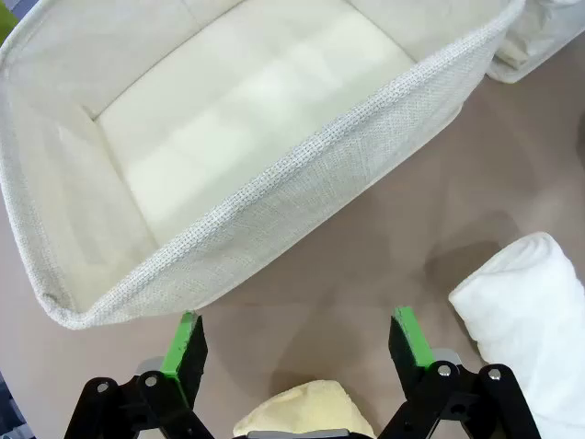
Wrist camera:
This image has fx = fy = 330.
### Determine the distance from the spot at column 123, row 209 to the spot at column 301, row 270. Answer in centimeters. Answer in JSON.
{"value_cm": 14.5}

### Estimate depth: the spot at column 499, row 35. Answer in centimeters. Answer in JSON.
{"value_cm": 11.2}

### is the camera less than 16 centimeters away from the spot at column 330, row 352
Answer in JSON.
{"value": false}

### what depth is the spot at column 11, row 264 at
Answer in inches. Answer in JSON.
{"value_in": 10.9}

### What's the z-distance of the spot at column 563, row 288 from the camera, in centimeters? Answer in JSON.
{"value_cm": 14.7}

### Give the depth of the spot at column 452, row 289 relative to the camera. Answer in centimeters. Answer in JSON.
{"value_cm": 22.2}

